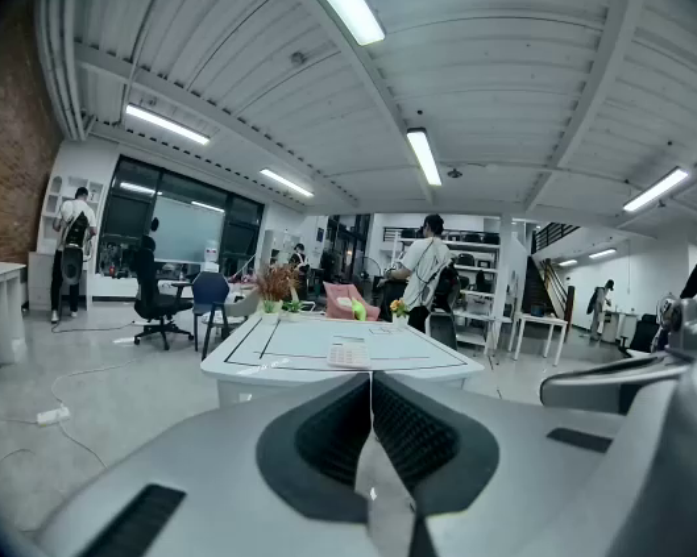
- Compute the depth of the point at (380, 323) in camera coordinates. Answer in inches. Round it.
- Close to 41 inches.
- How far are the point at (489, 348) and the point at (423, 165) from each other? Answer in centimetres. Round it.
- My estimate is 313 centimetres.
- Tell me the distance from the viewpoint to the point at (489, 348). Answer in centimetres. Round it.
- 288 centimetres.
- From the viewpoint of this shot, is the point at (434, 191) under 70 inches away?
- no
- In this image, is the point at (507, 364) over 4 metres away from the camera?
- no
